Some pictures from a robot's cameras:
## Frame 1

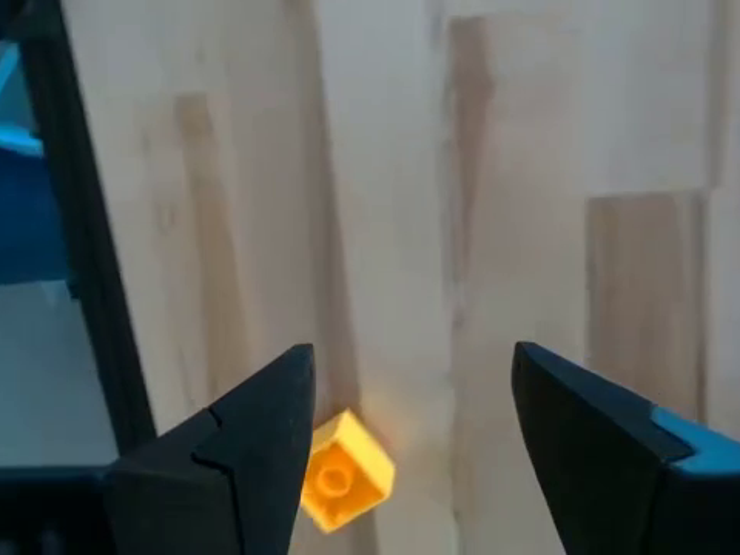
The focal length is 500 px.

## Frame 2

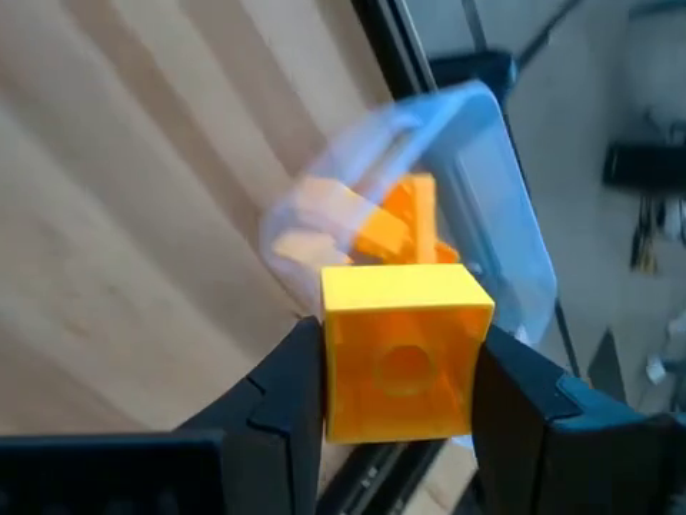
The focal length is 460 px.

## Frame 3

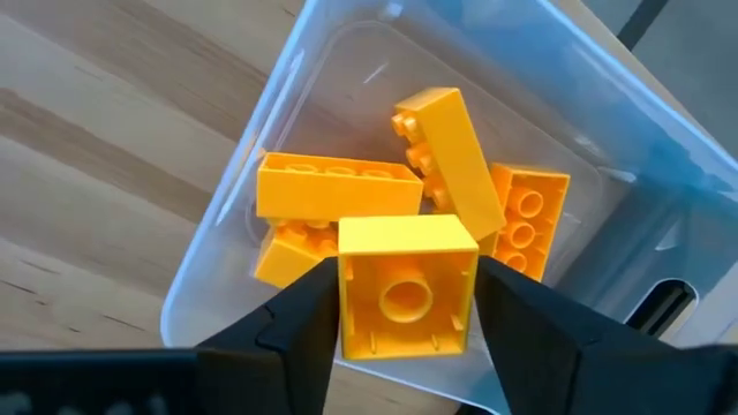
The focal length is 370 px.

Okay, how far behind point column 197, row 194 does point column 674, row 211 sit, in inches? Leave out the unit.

1.2

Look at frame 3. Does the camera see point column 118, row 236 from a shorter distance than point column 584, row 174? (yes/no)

Yes.

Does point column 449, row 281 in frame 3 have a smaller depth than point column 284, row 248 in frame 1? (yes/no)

Yes.

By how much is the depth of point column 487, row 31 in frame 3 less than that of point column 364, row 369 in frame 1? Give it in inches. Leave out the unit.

1.5

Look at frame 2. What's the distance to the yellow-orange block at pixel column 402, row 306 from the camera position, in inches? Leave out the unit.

3.4

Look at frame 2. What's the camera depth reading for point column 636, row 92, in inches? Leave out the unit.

96.9

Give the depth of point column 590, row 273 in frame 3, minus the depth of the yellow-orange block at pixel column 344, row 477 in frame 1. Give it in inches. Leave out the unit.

1.2

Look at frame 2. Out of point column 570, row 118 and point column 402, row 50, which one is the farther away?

point column 570, row 118

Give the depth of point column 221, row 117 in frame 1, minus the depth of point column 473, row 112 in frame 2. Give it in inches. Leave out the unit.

-2.9

